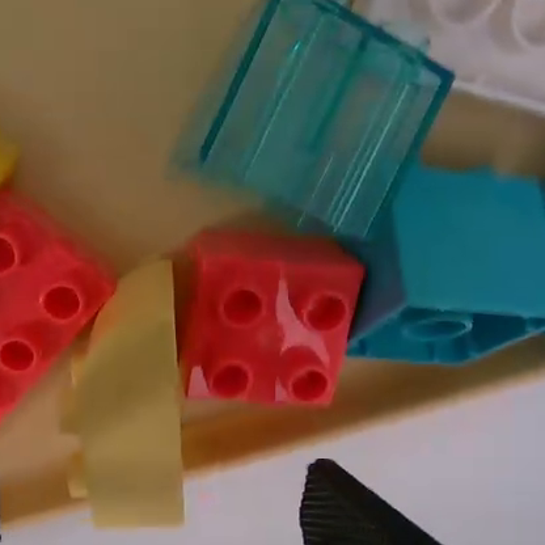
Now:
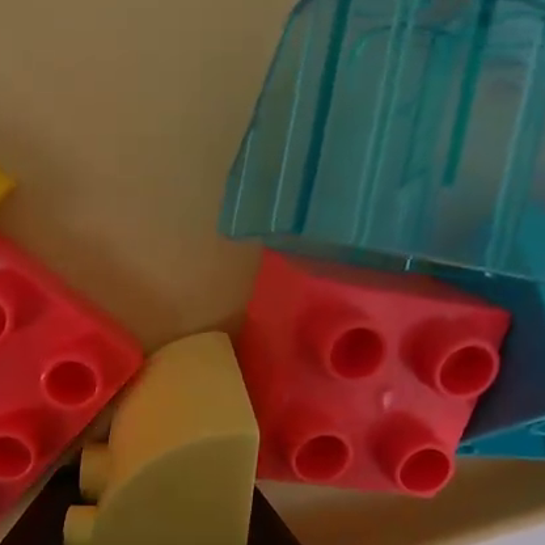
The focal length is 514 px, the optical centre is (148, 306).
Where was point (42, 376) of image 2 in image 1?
[41, 298]
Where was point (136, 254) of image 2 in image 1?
[111, 210]
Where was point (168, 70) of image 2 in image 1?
[132, 72]
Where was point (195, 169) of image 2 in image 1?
[154, 146]
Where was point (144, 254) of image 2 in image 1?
[117, 210]
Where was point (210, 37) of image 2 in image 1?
[163, 47]
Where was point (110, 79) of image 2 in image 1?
[90, 79]
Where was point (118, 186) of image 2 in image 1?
[97, 159]
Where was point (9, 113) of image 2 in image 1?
[16, 104]
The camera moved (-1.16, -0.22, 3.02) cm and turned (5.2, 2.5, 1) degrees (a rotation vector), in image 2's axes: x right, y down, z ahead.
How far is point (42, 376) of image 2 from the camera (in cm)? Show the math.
Match in image 1: (41, 298)
Lens distortion: small
Without the rotation = (41, 298) rotated by (-5.2, -2.5, -1) degrees = (17, 347)
Shift in y = 347 − 376 = -29 px
Pixels from centre = 347 − 306 = 41 px
Depth = (focal length × move down − pixels from centre × move ahead) ÷ shift = (514 × (-0.22) − 41 × 3.02) ÷ (-29) = (-113.08 − 123.82) ÷ (-29) = -236.9 ÷ (-29) = 8.2 cm
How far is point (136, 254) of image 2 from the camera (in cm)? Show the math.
Match in image 1: (111, 210)
Lens distortion: small
Without the rotation = (111, 210) rotated by (-5.2, -2.5, -1) degrees = (88, 258)
Shift in x = 88 − 136 = -48 px
Pixels from centre = 88 − 148 = -60 px
Depth = (focal length × move right − pixels from centre × move ahead) ÷ shift = (514 × (-1.16) − (-60) × 3.02) ÷ (-48) = (-596.24 − (-181.2)) ÷ (-48) = -415.04 ÷ (-48) = 8.6 cm
